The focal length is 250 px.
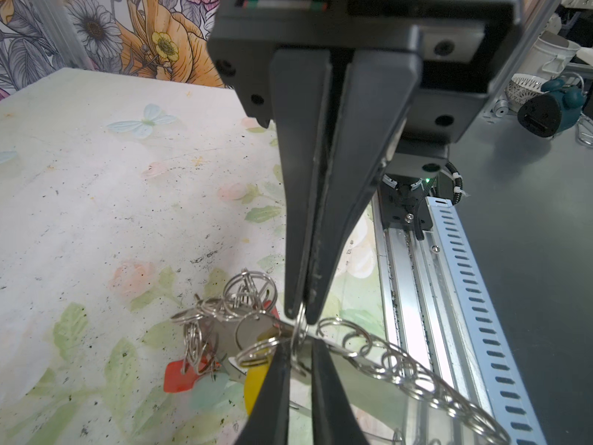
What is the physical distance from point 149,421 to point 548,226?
1.793 ft

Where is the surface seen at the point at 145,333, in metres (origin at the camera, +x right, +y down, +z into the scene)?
(-0.147, 0.102, 0.252)

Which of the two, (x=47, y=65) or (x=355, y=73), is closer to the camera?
(x=355, y=73)

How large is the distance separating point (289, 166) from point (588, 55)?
1.308m

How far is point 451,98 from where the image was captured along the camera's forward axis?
8.7 cm

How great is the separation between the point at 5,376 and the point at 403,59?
364 mm

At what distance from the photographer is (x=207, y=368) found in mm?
234

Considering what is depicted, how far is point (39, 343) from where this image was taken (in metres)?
0.242

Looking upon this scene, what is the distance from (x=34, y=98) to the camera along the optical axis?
502mm

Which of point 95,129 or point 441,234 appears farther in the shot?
point 95,129

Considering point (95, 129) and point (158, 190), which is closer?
point (158, 190)

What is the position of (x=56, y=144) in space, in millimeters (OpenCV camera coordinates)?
(-399, -122, 421)

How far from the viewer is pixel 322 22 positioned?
0.246ft

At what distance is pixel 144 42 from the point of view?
1.989 ft

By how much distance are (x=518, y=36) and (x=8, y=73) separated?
847 mm

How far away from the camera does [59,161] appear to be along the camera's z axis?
39.6 centimetres

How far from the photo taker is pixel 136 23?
1.898ft
